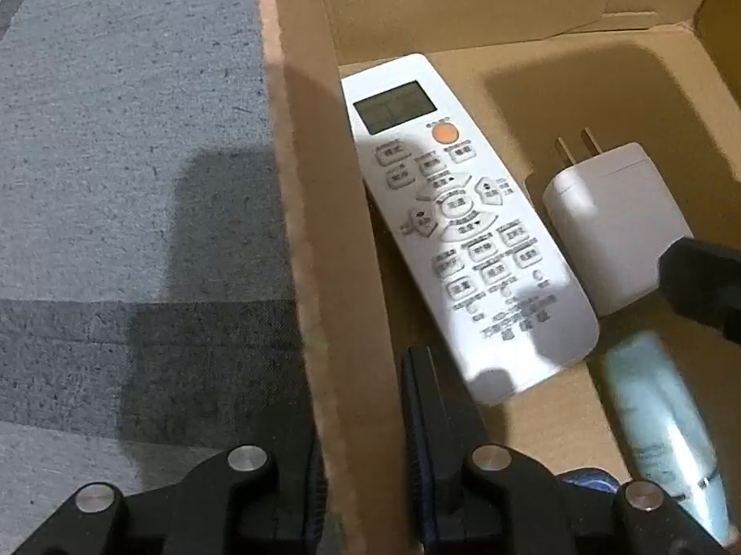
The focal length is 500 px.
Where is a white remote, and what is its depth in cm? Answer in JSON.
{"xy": [509, 308], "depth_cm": 14.7}
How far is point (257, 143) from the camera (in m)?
0.201
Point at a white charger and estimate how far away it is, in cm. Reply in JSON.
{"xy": [613, 212], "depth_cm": 15.4}
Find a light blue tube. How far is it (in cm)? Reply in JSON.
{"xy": [672, 451], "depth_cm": 12.6}
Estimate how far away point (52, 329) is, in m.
0.175
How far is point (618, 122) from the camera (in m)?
0.193
